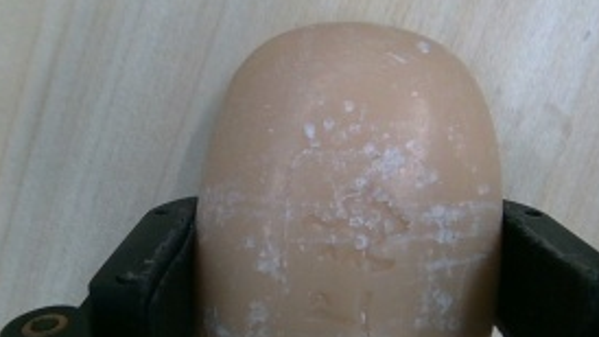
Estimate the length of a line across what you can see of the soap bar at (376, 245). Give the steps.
True size ≈ 5.0 cm
Endpoints: (197, 242), (496, 247)
Size in pixels = sqrt((496 - 197)^2 + (247 - 242)^2) = 299 px
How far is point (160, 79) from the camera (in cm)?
10.8
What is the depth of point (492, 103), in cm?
10.7
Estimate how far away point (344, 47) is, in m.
0.078
